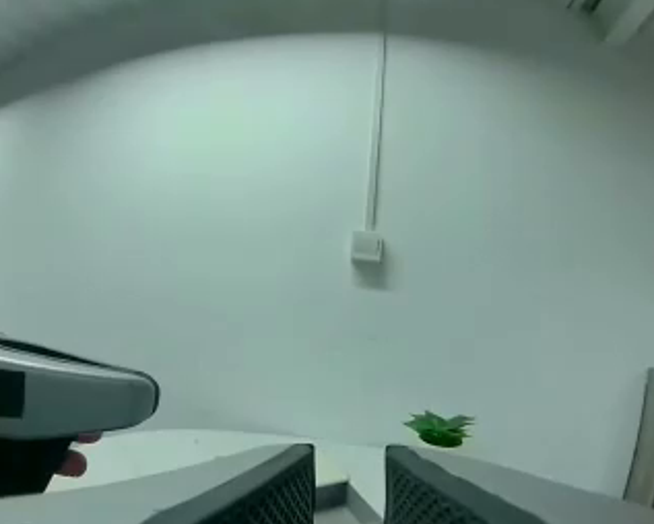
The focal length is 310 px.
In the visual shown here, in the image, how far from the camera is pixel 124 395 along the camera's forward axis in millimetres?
122

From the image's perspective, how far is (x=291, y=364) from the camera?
0.894 metres

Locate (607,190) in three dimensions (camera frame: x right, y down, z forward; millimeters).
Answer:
(954, -273, 846)

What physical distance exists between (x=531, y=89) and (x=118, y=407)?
4.463 feet

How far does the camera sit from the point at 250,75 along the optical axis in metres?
1.101

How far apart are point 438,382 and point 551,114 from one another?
1007 mm

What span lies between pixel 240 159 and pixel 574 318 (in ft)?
3.931

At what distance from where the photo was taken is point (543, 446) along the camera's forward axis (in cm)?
73.5

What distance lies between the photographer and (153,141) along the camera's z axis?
1115mm

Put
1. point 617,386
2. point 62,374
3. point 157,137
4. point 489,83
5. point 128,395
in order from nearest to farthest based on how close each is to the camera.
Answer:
point 62,374 < point 128,395 < point 617,386 < point 489,83 < point 157,137

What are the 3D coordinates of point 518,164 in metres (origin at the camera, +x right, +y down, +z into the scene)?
(0.615, -0.332, 0.906)

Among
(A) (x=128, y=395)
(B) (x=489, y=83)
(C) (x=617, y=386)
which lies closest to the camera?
(A) (x=128, y=395)

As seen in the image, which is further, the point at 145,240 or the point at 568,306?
the point at 145,240

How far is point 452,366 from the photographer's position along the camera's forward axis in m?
0.828

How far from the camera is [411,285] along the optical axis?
0.887 metres

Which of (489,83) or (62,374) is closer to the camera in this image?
(62,374)

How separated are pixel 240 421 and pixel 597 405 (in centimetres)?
115.0

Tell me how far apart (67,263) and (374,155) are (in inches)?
49.48

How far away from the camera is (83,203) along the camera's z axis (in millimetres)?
1126

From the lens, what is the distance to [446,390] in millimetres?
816

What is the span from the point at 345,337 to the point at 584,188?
36.98 inches

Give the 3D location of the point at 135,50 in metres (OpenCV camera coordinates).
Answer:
(-0.910, -1.021, 1.248)

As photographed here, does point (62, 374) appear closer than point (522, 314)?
Yes
